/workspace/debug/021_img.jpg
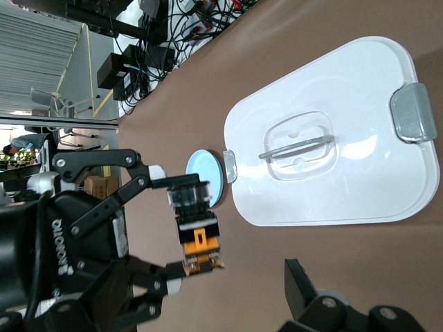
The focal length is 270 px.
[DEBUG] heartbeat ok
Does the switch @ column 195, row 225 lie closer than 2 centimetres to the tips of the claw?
no

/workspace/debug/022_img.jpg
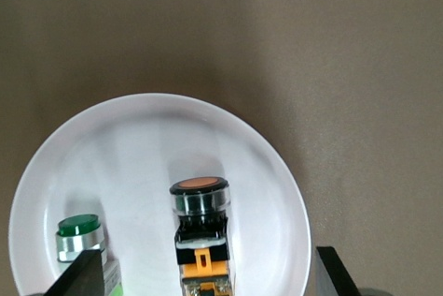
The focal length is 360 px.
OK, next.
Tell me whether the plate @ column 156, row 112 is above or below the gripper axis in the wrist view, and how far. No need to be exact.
up by 6 centimetres

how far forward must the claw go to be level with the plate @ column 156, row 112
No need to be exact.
7 centimetres

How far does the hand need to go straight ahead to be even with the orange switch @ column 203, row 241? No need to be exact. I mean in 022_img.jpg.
3 centimetres

